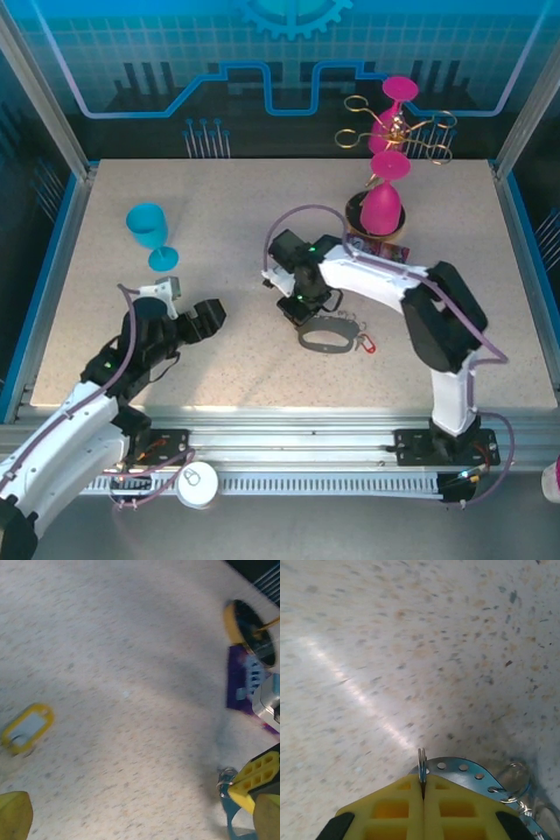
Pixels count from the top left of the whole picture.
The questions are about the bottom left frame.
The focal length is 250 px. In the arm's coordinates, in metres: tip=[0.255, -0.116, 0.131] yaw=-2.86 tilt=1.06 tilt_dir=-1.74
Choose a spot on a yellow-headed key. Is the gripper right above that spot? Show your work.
Yellow-headed key: pixel (27, 727)
Where the gripper would land: (39, 817)
Gap right in the image ≈ -0.021 m
Gap up in the image ≈ 0.064 m
Image right, in the arm's axes = (cos(yaw), sin(yaw)) = (cos(-2.86), sin(-2.86)) = (-0.961, -0.278)
Image up, in the arm's axes = (-sin(yaw), cos(yaw)) = (0.278, -0.961)
Move = gap right · image right + gap up · image up = -0.021 · (-0.961, -0.278) + 0.064 · (0.278, -0.961) = (0.038, -0.056) m
Target = tip + move = (0.255, -0.116) + (0.038, -0.056) = (0.293, -0.172) m
Distance to move = √(0.038² + (-0.056)²) = 0.068 m
Lined up (within 0.02 m)? 0.068 ≥ 0.02, so no
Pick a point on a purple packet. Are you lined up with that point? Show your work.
Purple packet: pixel (248, 682)
Where the gripper would land: (39, 817)
Gap right in the image ≈ 0.286 m
Gap up in the image ≈ 0.210 m
Image right, in the arm's axes = (cos(yaw), sin(yaw)) = (cos(-2.86), sin(-2.86)) = (-0.961, -0.278)
Image up, in the arm's axes = (-sin(yaw), cos(yaw)) = (0.278, -0.961)
Move = gap right · image right + gap up · image up = 0.286 · (-0.961, -0.278) + 0.210 · (0.278, -0.961) = (-0.216, -0.281) m
Target = tip + move = (0.255, -0.116) + (-0.216, -0.281) = (0.039, -0.397) m
Distance to move = √((-0.216)² + (-0.281)²) = 0.354 m
Lined up (within 0.02 m)? 0.354 ≥ 0.02, so no
